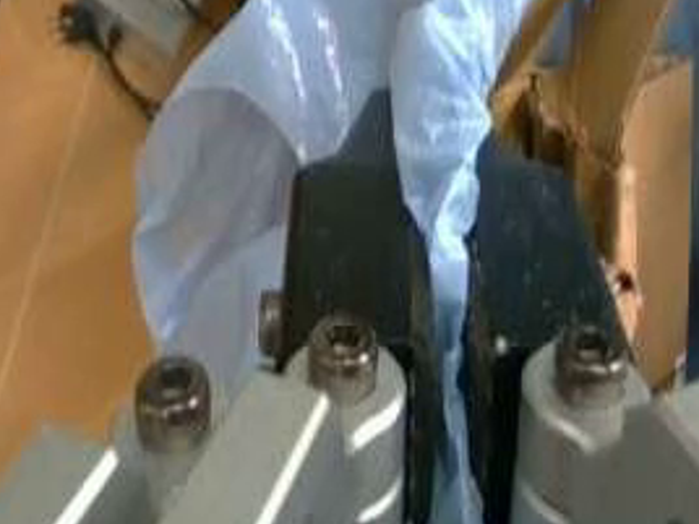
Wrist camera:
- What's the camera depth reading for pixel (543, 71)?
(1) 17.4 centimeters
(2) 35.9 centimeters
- 1
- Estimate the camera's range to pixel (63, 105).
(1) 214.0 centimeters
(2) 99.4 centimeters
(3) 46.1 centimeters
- 2
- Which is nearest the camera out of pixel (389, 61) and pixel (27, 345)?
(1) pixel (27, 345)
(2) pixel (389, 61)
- 2
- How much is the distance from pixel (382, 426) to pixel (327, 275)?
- 1.9 centimeters
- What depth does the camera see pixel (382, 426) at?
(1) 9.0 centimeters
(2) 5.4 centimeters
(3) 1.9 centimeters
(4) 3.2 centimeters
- 1
